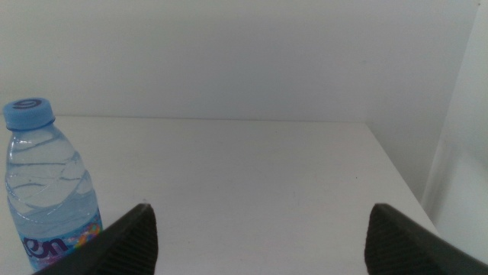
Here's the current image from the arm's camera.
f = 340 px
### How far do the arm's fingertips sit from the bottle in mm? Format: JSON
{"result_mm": 217}

